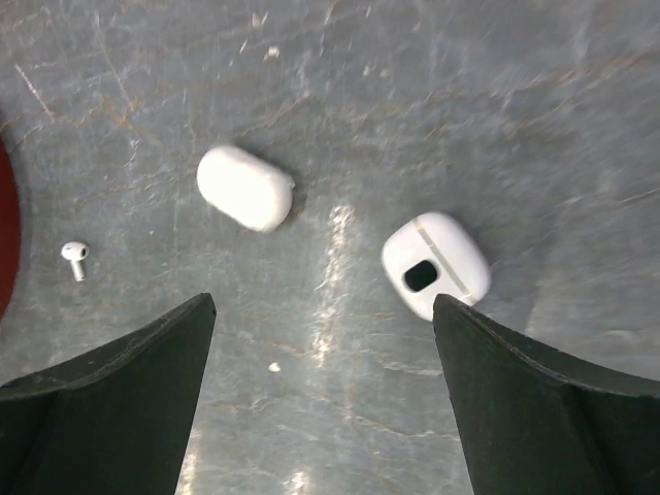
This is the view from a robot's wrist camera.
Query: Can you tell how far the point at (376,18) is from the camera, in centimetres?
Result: About 22.7 centimetres.
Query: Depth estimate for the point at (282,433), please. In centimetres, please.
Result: About 26.8 centimetres.
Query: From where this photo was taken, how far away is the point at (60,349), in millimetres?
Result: About 348 millimetres.
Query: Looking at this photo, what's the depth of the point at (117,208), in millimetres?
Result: About 311 millimetres.
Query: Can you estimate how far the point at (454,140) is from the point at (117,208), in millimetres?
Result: About 252 millimetres.
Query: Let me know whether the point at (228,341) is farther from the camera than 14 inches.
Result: No.
